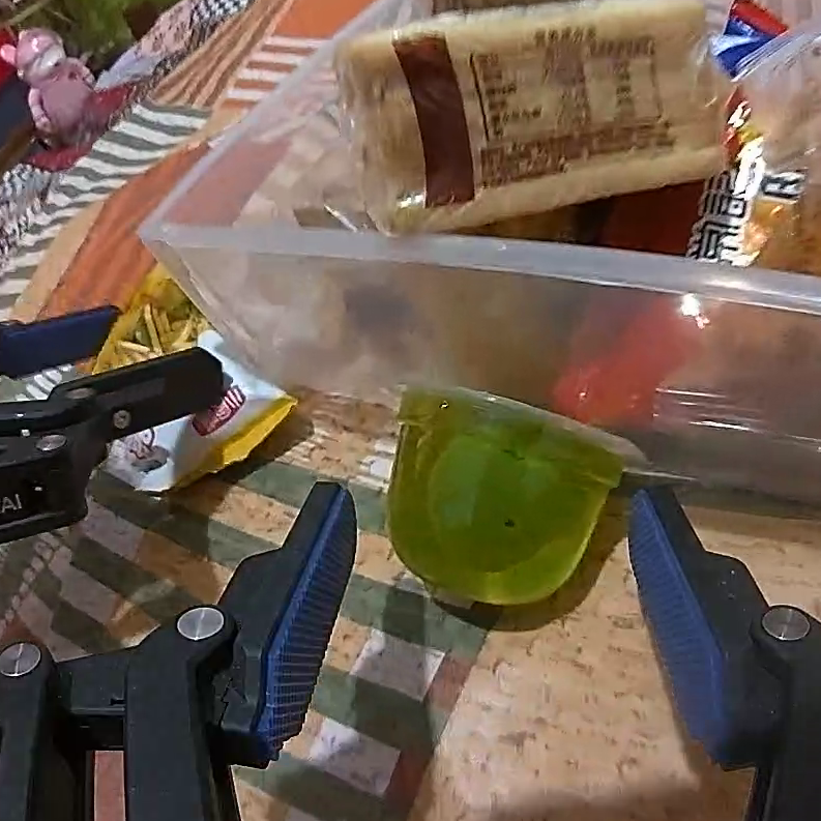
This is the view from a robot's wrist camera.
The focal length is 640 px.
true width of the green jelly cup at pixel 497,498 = 4 centimetres.
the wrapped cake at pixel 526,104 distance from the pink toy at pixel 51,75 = 109 centimetres.
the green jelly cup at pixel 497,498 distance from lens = 12 centimetres.
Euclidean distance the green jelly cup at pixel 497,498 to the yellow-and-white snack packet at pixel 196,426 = 11 centimetres.
